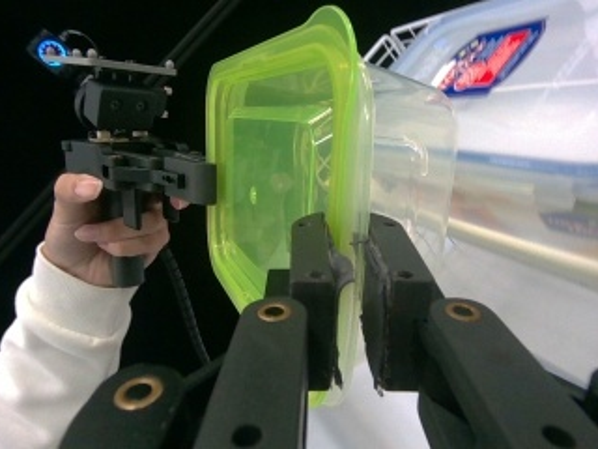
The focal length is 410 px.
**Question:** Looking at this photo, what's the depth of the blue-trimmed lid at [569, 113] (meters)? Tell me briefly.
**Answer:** From the viewpoint of this photo, the blue-trimmed lid at [569, 113] is 0.148 metres away.

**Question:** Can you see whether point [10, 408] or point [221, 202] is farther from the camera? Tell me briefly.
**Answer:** Ranking point [10, 408] and point [221, 202] by depth, the farther comes out as point [10, 408].

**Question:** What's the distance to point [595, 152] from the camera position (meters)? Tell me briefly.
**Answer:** The range from the camera to point [595, 152] is 0.130 metres.

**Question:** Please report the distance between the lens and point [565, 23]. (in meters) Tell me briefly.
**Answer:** Point [565, 23] sits 0.177 metres from the camera.

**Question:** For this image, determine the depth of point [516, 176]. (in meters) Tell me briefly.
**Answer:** From the viewpoint of this photo, point [516, 176] is 0.154 metres away.

